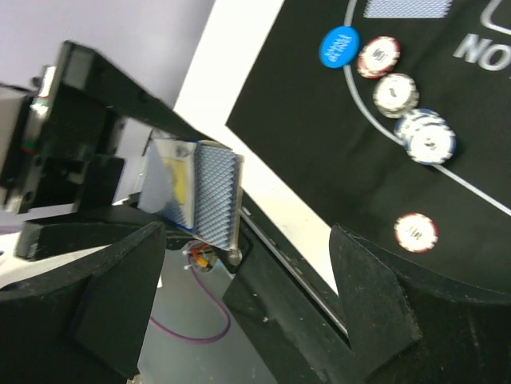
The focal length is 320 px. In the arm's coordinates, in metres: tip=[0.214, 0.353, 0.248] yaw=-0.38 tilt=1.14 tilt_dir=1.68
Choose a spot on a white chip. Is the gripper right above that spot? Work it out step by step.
White chip: at (416, 231)
Where the gripper would land: (418, 220)
Error right in the picture ≈ -0.002 m
Error up in the picture ≈ -0.011 m
Picture right, in the arm's axes = (cos(yaw), sin(yaw)) = (cos(-0.38), sin(-0.38)) = (0.929, -0.371)
Picture up, in the arm's axes = (-sin(yaw), cos(yaw)) = (0.371, 0.929)
Move = error right × picture right + error up × picture up = -0.002 × (0.929, -0.371) + (-0.011) × (0.371, 0.929) = (-0.006, -0.009) m
New position = tip + move = (0.214, 0.353) + (-0.006, -0.009) = (0.208, 0.344) m
Length of the move = √((-0.006)² + (-0.009)²) = 0.011 m
Lined up (within 0.02 m)? 0.011 < 0.02, so yes
